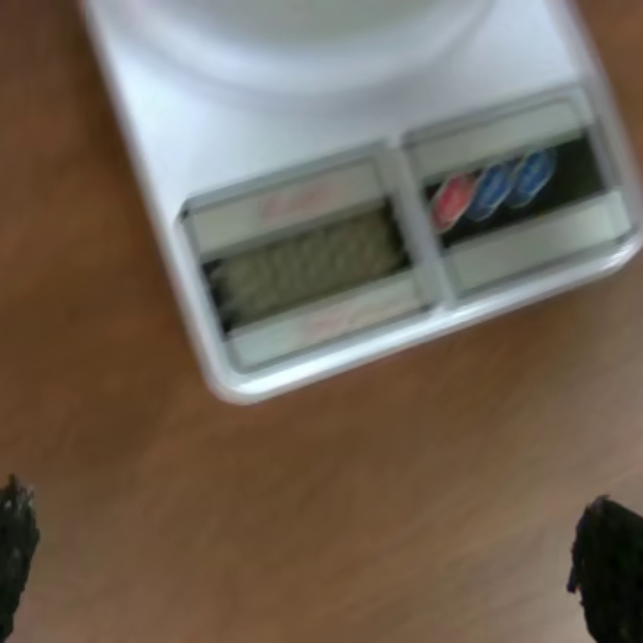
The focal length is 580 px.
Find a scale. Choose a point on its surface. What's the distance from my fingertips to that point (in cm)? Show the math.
Where the fingertips would meet: at (309, 528), depth ≈ 9.5 cm
Scale: at (383, 163), depth ≈ 18.9 cm
Forward = object depth - fingertip depth = 18.9 - 9.5 = 9.4 cm
Right of the fingertips ≈ 2.3 cm
Down from the fingertips ≈ -8.6 cm
Distance = √(forward² + right² + down²) = √(9.4² + 2.3² + (-8.6)²) = 12.9 cm
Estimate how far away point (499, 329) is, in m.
0.205
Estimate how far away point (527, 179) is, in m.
0.194
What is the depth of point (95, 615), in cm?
18.1
